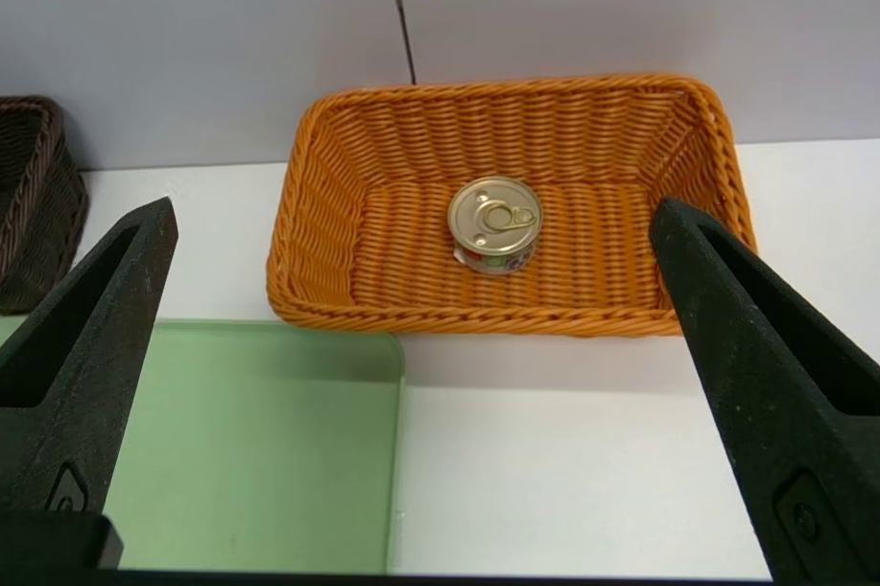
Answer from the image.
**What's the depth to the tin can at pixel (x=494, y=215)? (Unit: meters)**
~0.449 meters

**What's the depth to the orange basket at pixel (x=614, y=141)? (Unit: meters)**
~0.463 meters

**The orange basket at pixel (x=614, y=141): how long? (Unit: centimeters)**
~29.5 centimeters

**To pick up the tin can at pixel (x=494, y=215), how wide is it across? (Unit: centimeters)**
~6.3 centimeters

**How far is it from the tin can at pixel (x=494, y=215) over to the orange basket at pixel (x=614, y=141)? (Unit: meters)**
~0.109 meters

